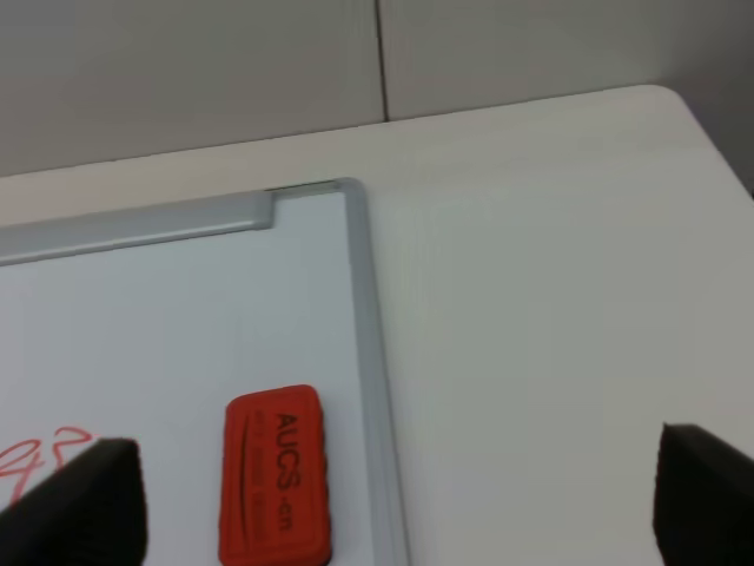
How far from the tips of my gripper is the eraser? Reply in plain English.
Distance from the fingertips to the eraser: 10.9 inches.
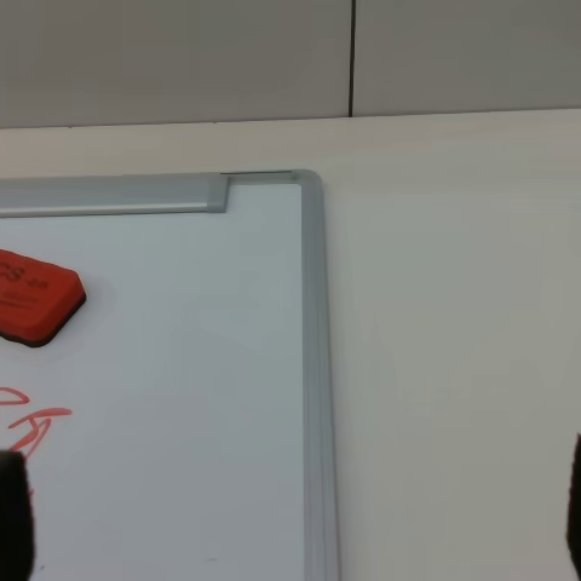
How far from the tips of my gripper is the eraser? Reply in plain English.
Distance from the fingertips to the eraser: 16.2 inches.
